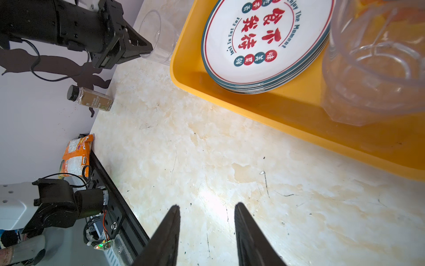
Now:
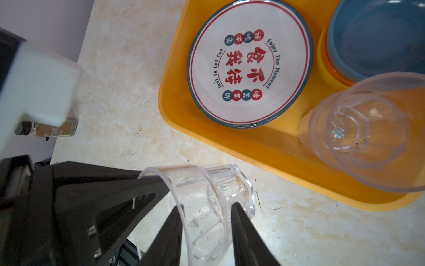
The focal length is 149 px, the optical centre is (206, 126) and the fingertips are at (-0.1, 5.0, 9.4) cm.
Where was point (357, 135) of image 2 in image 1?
[405, 79]
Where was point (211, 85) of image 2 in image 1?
[224, 52]
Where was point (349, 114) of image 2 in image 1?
[392, 53]
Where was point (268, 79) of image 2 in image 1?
[285, 37]
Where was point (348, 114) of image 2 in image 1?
[390, 54]
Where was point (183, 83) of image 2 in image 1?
[197, 56]
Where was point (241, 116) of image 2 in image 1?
[251, 78]
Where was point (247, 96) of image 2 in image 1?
[260, 59]
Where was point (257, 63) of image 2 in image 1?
[274, 24]
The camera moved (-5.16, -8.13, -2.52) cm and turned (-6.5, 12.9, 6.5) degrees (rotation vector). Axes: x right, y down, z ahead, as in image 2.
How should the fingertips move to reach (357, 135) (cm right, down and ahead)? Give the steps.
Match in image 1: (405, 79)
Lens distortion: small
Corrected for the turn = (405, 79) rotated by (6.5, -12.9, -6.5) degrees = (332, 55)
Shift in y = 55 − 135 = -80 px
Pixels from centre = 55 − 126 = -71 px
Depth = (focal length × move down − pixels from centre × move ahead) / shift = (149 × (-8.13) − (-71) × (-2.52)) / (-80) = (-1211.37 − 178.92) / (-80) = -1390.29 / (-80) = 17.4 cm
Right of the camera = (x − centre x) × depth / focal length = (357 − 206) × 17.4 / 149 = 17.6 cm
Down from the camera = (y − centre y) × depth / focal length = (135 − 126) × 17.4 / 149 = 1.1 cm
From the fingertips = (right, down, depth) − fingertips = (17.6, 1.1, 17.4) − (-0.1, 5.0, 9.4) = (17.7, -3.9, 8.0) cm
Between the fingers? no
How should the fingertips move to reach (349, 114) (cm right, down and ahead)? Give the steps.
Match in image 1: (392, 53)
Lens distortion: small
Corrected for the turn = (392, 53) rotated by (6.5, -12.9, -6.5) degrees = (324, 32)
Shift in y = 32 − 114 = -82 px
Pixels from centre = 32 − 126 = -94 px
Depth = (focal length × move down − pixels from centre × move ahead) / shift = (149 × (-8.13) − (-94) × (-2.52)) / (-82) = (-1211.37 − 236.88) / (-82) = -1448.25 / (-82) = 17.7 cm
Right of the camera ≈ 17.1 cm
Down from the camera ≈ -1.3 cm
From the fingertips = (right, down, depth) − fingertips = (17.1, -1.3, 17.7) − (-0.1, 5.0, 9.4) = (17.2, -6.3, 8.3) cm
Between the fingers? no
